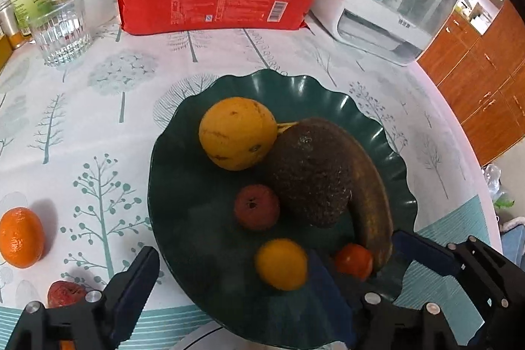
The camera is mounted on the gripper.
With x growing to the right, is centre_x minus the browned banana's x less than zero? yes
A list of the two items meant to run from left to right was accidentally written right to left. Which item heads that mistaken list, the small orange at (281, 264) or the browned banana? the browned banana
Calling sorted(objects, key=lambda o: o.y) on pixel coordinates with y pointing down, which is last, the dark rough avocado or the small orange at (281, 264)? the small orange
